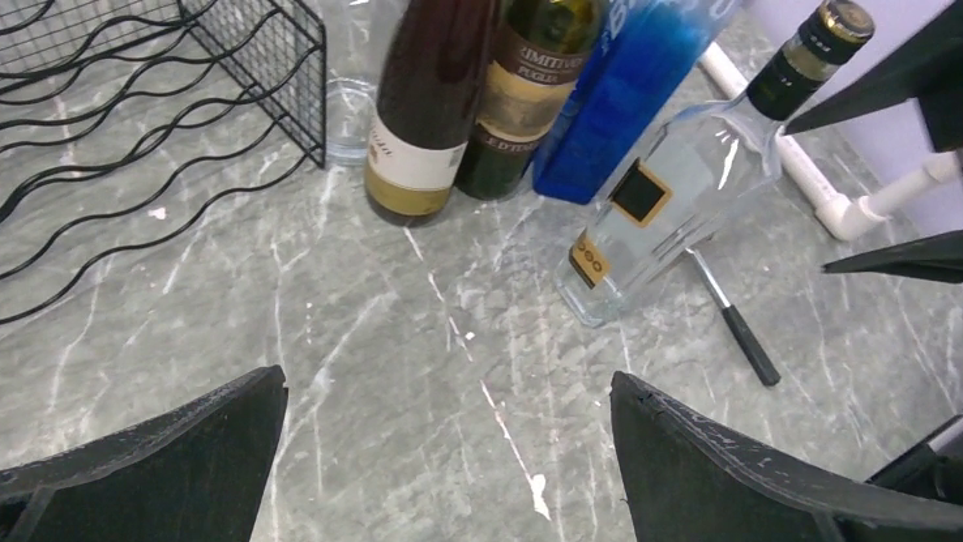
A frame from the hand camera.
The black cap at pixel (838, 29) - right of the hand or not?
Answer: Yes.
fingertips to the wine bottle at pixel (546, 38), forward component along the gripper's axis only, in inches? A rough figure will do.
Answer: 11 in.
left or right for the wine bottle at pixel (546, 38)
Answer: Right.
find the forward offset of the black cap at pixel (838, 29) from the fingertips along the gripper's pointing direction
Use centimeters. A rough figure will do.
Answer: 18 cm.
